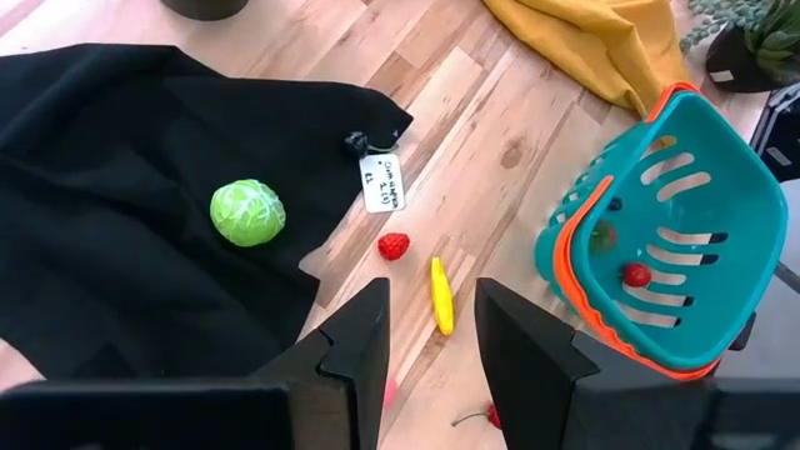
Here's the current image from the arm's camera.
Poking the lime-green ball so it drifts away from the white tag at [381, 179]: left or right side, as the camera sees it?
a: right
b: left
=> a: right
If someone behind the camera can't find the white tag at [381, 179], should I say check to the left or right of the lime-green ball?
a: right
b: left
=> a: right
